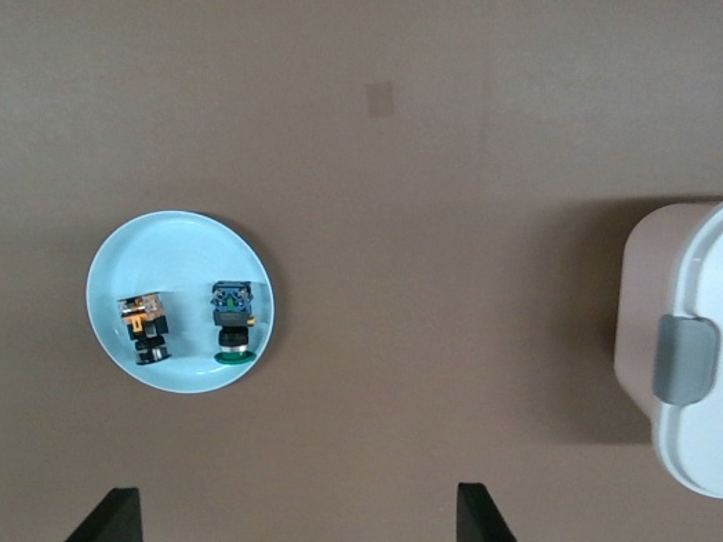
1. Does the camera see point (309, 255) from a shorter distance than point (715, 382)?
No.
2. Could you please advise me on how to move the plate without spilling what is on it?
Please keep the plate level and move it slowly so that the two small figures on it don't slide off.
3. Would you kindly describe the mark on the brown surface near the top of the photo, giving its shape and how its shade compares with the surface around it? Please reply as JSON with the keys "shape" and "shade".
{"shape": "roughly rectangular", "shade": "slightly darker"}
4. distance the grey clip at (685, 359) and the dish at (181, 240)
About 0.434 meters.
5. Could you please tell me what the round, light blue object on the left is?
It is a shallow plate.
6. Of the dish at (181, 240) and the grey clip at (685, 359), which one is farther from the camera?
The dish.
